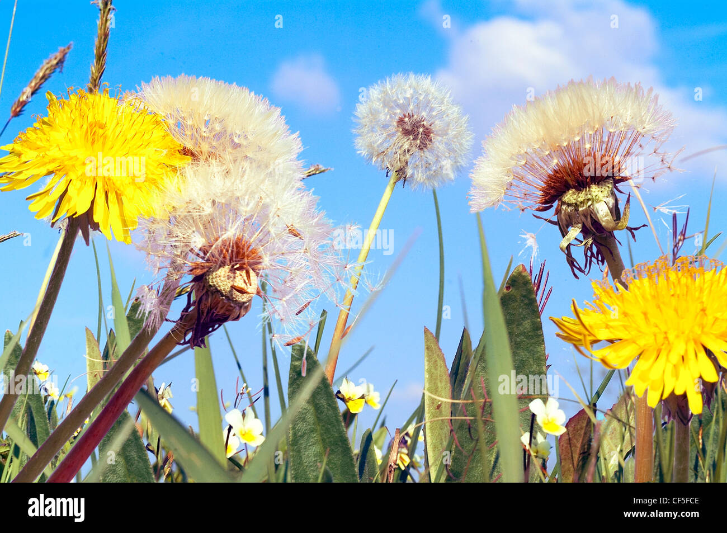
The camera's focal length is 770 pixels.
Which one is closer to the lens, the green leaf seen at column 499, row 369 or the dandelion stem seen at column 641, row 401, in this image? Of the dandelion stem seen at column 641, row 401 and the green leaf seen at column 499, row 369, the one nearer the lens is the green leaf.
I'd like to know the width of the reddish stem seen at column 118, row 404. A gripper closing on the reddish stem seen at column 118, row 404 needs an opening of about 0.4 cm.
What depth would a depth sensor at the camera report for the reddish stem seen at column 118, row 404? In camera coordinates, the reddish stem seen at column 118, row 404 has a depth of 18.1 cm.
